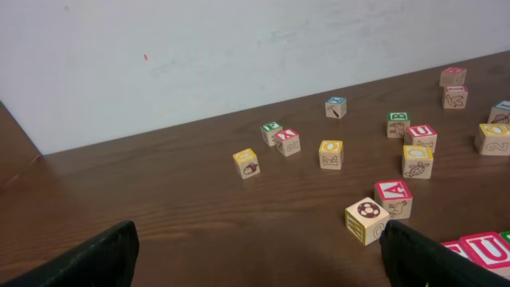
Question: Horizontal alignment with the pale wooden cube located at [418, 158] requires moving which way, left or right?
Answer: For the pale wooden cube located at [418, 158], it's right.

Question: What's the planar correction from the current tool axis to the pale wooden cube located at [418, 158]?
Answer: The alignment correction needed for the pale wooden cube located at [418, 158] in gripper coordinates is 19.4 cm right and 7.8 cm down.

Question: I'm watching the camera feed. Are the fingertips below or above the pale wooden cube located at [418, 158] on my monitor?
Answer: The fingertips appear below the pale wooden cube located at [418, 158] in the image.

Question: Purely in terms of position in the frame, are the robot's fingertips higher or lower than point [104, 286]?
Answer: The robot's fingertips are higher in the frame.

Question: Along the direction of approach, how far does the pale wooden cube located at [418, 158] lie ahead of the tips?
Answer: I'd say 19.9 cm.

